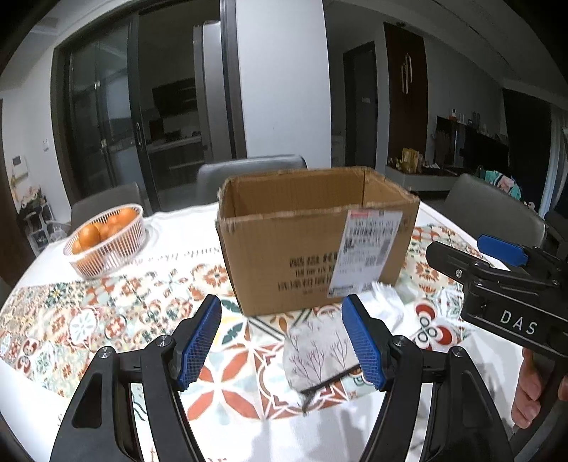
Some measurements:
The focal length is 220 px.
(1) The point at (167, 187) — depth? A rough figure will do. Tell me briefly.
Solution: The point at (167, 187) sits about 3.0 m away.
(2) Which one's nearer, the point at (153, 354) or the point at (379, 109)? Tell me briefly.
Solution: The point at (153, 354) is closer.
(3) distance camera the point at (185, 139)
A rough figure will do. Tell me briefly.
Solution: Close to 2.8 m.
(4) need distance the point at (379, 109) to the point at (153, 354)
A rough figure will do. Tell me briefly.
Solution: It comes to 3.0 m.
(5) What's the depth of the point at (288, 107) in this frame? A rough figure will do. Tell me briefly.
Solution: 1.2 m, roughly.
